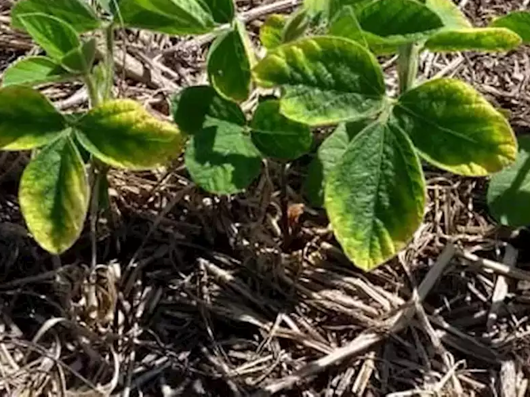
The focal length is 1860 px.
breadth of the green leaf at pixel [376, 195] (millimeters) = 40
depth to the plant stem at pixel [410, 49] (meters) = 0.79
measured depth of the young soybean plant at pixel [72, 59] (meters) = 0.76
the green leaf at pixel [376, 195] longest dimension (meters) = 0.06
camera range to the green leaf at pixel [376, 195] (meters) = 0.73
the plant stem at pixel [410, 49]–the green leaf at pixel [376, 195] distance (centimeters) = 8
